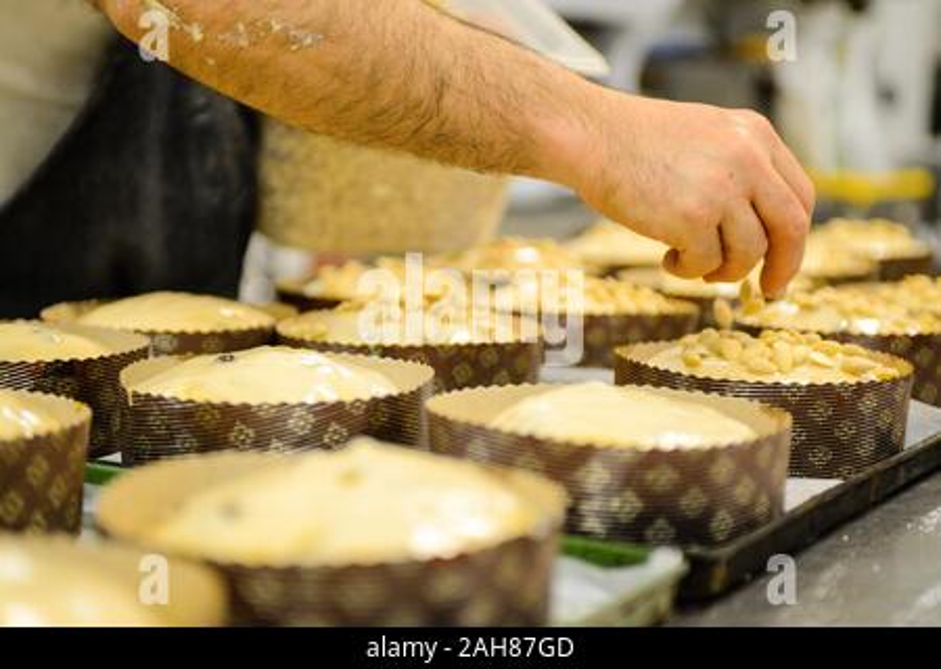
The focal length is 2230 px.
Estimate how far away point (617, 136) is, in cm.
114.2
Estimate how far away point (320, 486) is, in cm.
83.2
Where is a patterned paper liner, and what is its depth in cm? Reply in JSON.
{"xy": [358, 584], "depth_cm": 79.7}
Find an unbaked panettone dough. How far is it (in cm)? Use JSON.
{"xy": [350, 511], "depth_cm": 81.8}
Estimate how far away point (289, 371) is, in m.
1.07
